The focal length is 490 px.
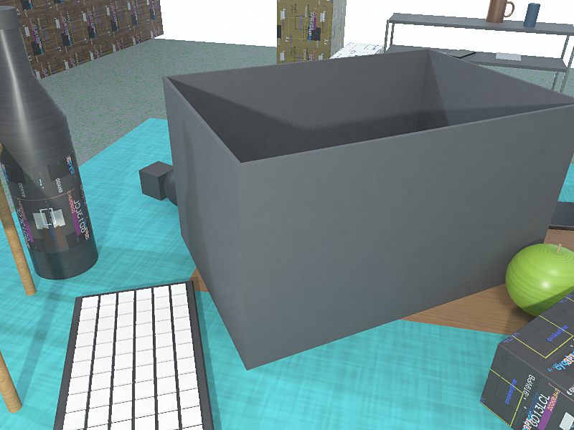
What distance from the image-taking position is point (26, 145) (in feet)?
1.667

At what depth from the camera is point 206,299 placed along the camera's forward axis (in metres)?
0.570

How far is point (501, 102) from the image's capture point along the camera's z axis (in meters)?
0.601

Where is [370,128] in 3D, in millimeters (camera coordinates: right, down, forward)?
(123, -127, 726)

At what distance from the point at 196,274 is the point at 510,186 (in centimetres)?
37.2

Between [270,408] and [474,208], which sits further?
[474,208]

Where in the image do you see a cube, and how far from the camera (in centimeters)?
(154, 180), 75.1 centimeters

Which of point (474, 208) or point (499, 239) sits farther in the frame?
point (499, 239)

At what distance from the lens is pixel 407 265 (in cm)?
50.7

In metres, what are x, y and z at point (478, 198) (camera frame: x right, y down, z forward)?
(0.195, -0.016, 0.503)

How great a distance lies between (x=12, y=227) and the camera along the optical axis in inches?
20.76

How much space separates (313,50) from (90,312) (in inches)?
67.39

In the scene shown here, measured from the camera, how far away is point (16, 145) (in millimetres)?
507

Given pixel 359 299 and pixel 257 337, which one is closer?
pixel 257 337

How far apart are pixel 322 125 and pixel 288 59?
147.2cm

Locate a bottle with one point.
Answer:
(41, 165)

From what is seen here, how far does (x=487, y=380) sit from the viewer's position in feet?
1.430

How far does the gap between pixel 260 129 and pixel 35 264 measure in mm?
324

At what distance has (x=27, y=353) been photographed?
1.632 ft
